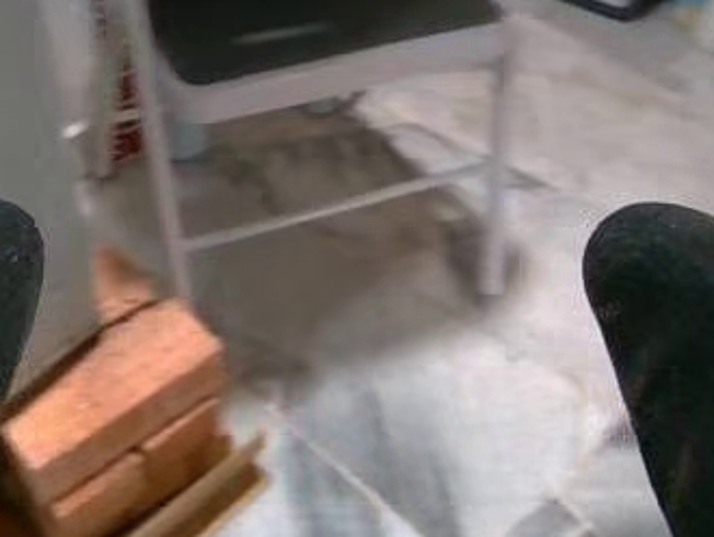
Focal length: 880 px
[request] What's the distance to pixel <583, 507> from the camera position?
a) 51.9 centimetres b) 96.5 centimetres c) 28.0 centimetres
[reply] b) 96.5 centimetres
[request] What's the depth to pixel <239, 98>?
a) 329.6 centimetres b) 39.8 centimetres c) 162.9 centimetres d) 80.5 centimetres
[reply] d) 80.5 centimetres
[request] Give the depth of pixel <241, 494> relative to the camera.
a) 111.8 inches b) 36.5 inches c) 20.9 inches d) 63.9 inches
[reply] b) 36.5 inches
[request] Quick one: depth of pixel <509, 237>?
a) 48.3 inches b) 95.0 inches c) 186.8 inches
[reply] a) 48.3 inches
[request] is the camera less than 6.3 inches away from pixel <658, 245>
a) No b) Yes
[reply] b) Yes
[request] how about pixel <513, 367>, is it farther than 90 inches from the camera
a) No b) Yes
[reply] a) No
